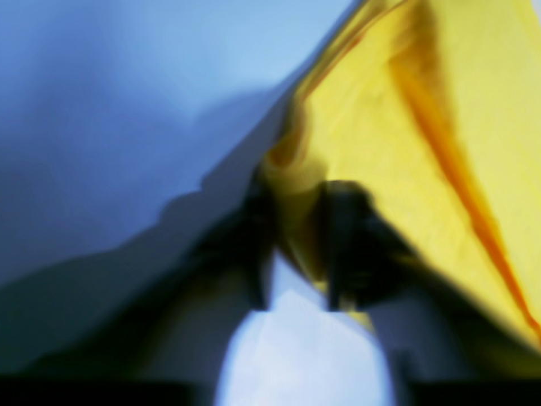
1. Please determine how far apart the spot at (345, 45) and the spot at (192, 208) are. Report lengths in m. Digits only.
0.104
2. In this picture, how far from the camera is the spot at (149, 132) in m? Digits only.
0.104
3. Estimate the distance that separates the spot at (149, 132) and the spot at (137, 123). Report lengths in m. Digits only.
0.004
4. Is it the spot at (28, 61) or the spot at (415, 120) that's farther from the camera?
spot at (415, 120)
5. What's the depth of the spot at (192, 208) in this frame in m? Digits only.
0.106
6. At what distance from the camera does the spot at (193, 84) appear in m? Digits only.
0.112
7. closer to camera: the spot at (345, 45) or the spot at (137, 123)?
spot at (137, 123)
8. Please give distance of the spot at (28, 61) from the spot at (193, 84). Report lengths in m. Digits only.
0.045
